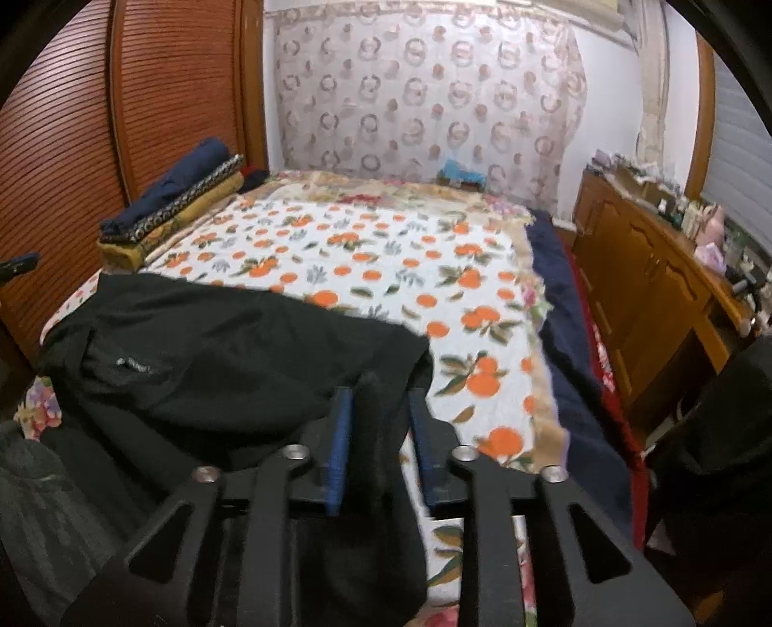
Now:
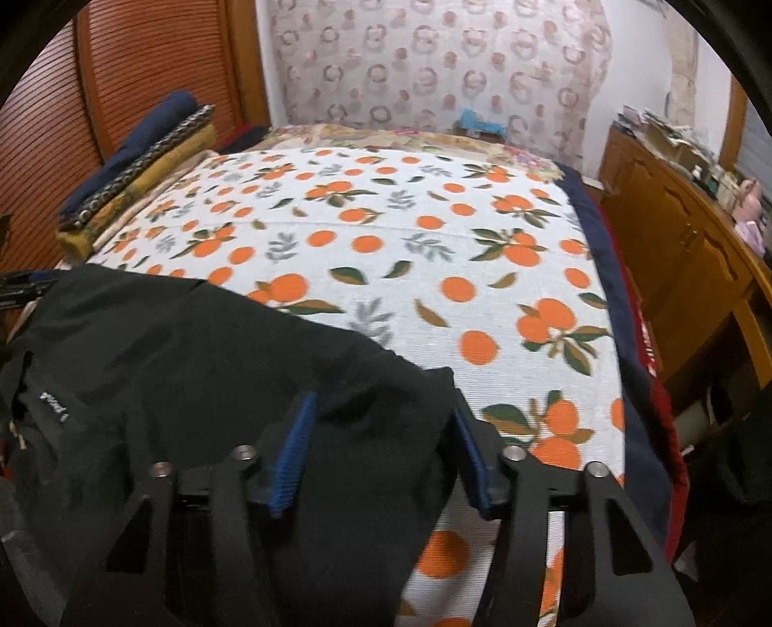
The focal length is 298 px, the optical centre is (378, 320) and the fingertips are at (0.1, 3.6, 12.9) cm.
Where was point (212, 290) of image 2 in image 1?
[277, 295]
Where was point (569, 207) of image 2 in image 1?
[511, 250]
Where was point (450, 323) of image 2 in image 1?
[422, 317]
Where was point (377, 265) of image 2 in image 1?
[379, 287]
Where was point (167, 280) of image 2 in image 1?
[235, 290]
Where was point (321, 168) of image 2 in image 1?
[334, 221]
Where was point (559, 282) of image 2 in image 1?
[492, 297]
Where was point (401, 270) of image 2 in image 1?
[394, 290]
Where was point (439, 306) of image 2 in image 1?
[416, 309]
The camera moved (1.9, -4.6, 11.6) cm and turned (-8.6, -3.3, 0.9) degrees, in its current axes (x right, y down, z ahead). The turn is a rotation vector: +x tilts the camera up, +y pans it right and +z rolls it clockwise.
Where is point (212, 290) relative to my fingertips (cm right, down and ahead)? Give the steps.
In image 1: (277, 295)
Lens distortion: too large to triangulate
Depth by eye ≈ 16.0 cm
Right of the camera ≈ -10.1 cm
Down from the camera ≈ -1.8 cm
Offset = (right, down, depth) - fingertips = (-10.1, -1.8, 16.0) - (0.1, 3.6, 12.9) = (-10.2, -5.4, 3.1) cm
Between the fingers? no
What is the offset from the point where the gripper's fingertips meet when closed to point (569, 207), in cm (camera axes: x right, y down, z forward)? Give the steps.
In image 1: (511, 250)
Lens distortion: too large to triangulate
Depth by eye ≈ 23.4 cm
Right of the camera ≈ 18.9 cm
Down from the camera ≈ -11.2 cm
Offset = (right, down, depth) - fingertips = (18.9, -11.2, 23.4) - (0.1, 3.6, 12.9) = (18.8, -14.8, 10.5) cm
Between the fingers? no
